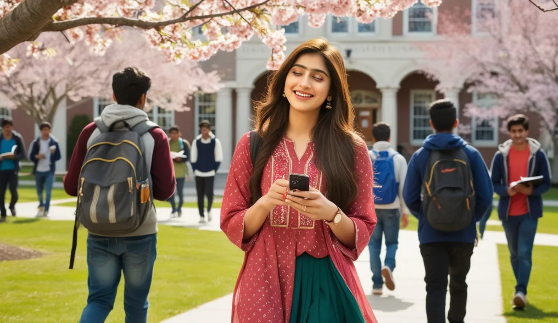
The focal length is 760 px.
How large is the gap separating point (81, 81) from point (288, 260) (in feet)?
77.8

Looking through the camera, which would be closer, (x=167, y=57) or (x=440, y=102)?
(x=440, y=102)

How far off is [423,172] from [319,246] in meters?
2.73

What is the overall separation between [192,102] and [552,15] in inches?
584

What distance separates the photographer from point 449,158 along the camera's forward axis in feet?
18.0

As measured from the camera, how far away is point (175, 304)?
684cm

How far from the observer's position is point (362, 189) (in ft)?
10.4

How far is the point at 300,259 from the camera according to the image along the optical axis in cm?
304

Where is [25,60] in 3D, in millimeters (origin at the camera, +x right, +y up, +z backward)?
(-8011, 3189, -24000)

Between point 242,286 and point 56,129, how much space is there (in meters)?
29.4

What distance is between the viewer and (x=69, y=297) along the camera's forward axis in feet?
23.1

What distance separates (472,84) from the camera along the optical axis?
3009 centimetres

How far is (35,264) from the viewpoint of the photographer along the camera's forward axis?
8805 millimetres

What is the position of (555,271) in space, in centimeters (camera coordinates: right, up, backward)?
(342, -137, -938)

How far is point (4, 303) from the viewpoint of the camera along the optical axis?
22.1ft

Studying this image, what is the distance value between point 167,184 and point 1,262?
5111 mm

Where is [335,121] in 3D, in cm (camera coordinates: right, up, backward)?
(24, 17, -323)

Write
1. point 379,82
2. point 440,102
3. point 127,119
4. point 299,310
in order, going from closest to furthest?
point 299,310
point 127,119
point 440,102
point 379,82

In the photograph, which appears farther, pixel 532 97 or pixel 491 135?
pixel 491 135

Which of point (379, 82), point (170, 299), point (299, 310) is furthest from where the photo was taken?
point (379, 82)

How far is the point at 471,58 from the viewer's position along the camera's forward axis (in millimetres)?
26250

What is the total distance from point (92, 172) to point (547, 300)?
200 inches

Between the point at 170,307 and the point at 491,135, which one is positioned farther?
the point at 491,135
